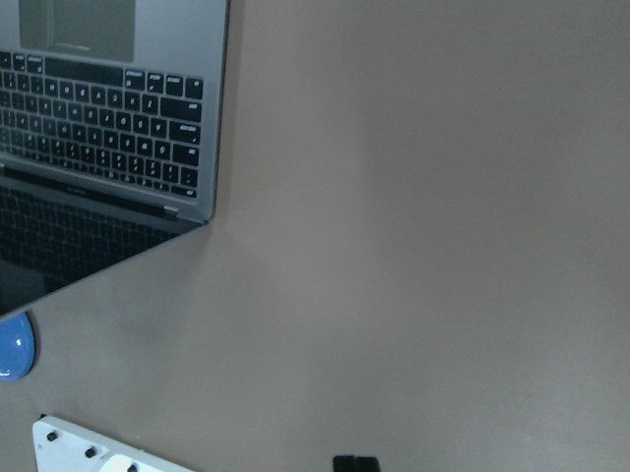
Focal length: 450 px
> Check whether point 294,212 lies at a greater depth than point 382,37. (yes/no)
yes
